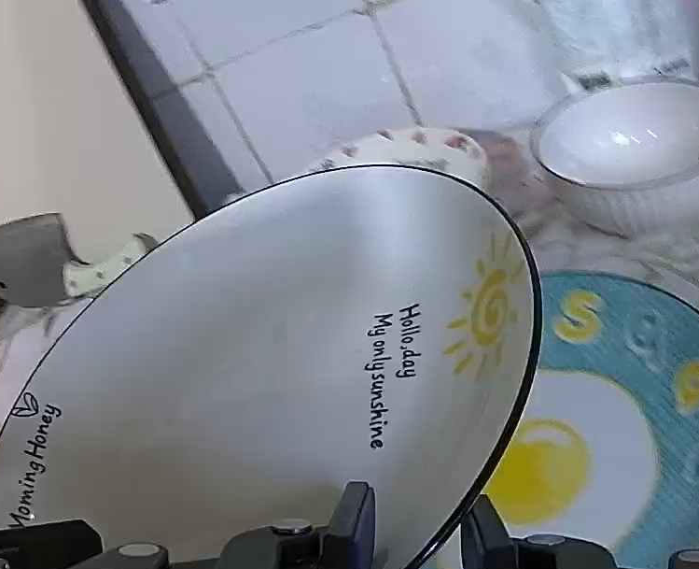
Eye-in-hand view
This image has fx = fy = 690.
1. Estimate the camera's range to the blue egg plate at (656, 431). Measure in cm.
around 27.9 cm
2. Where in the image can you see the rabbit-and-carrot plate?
I can't see the rabbit-and-carrot plate here.
